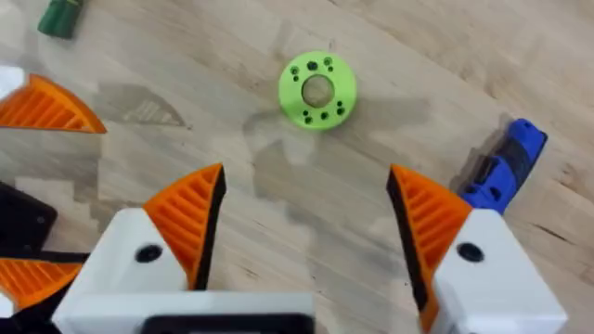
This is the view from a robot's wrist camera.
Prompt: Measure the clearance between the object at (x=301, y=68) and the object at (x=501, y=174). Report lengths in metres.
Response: 0.163

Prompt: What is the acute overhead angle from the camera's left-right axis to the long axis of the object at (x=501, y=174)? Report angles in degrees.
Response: 58

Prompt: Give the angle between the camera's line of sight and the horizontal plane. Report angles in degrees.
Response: 81

